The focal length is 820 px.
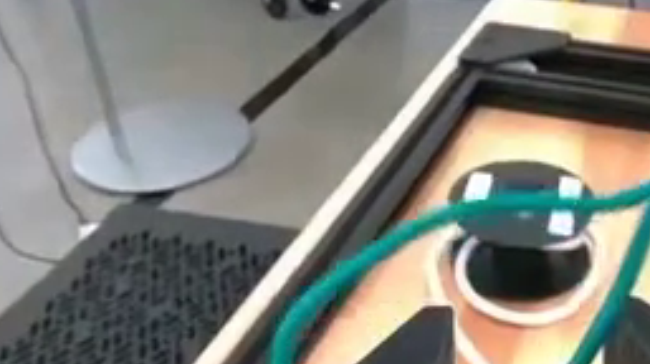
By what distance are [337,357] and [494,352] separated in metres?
0.066

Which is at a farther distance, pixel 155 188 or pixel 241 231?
pixel 155 188

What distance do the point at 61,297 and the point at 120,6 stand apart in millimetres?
2149

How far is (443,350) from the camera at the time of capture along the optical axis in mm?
88

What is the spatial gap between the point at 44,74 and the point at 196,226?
5.747ft

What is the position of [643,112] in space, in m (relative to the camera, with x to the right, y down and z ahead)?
(0.189, -0.042, 0.463)

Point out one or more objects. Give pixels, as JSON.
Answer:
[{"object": "white cord", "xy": [527, 319]}]

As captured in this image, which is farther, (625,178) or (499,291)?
(625,178)

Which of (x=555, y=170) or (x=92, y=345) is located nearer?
(x=555, y=170)

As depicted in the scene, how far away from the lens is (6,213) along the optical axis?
5.928 feet

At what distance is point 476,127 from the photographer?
484 mm

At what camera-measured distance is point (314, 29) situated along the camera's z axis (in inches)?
95.64

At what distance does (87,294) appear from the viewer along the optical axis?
0.684 metres

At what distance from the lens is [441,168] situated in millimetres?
452

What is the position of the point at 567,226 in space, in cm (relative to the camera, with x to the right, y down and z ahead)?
(10.8, 2.0, 35.1)

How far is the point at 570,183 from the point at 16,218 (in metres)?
1.591

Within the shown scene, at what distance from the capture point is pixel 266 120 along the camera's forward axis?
2.015 m

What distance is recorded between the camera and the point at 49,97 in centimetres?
223.2
